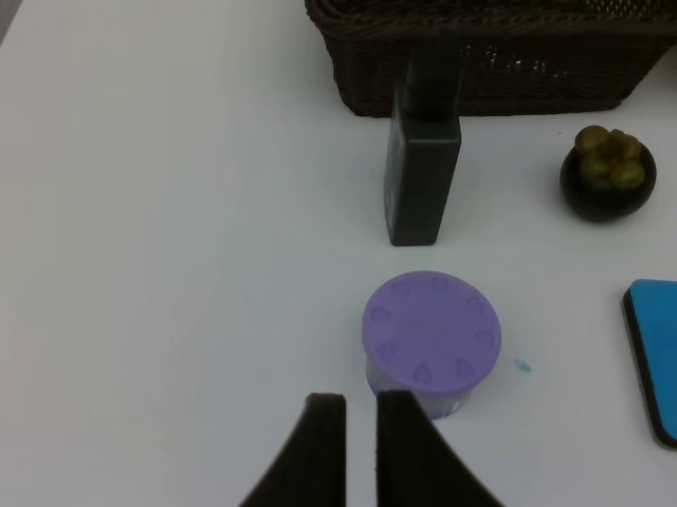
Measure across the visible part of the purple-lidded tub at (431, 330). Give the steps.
Actual size ≈ 7.8 cm
Edges: (364, 313), (491, 368)
Size in the image = √((491 - 364)² + (368 - 313)²) = 138 px
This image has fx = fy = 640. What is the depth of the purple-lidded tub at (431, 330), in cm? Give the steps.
Distance from the camera = focal length · actual size / size in the image = 640 · 7.8 / 138 = 36.2 cm
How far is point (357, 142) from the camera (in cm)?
52.9
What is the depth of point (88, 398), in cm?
40.1
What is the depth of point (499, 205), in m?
0.495
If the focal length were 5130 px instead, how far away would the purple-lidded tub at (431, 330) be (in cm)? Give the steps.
Distance from the camera = focal length · actual size / size in the image = 5130 · 7.8 / 138 = 290.0 cm
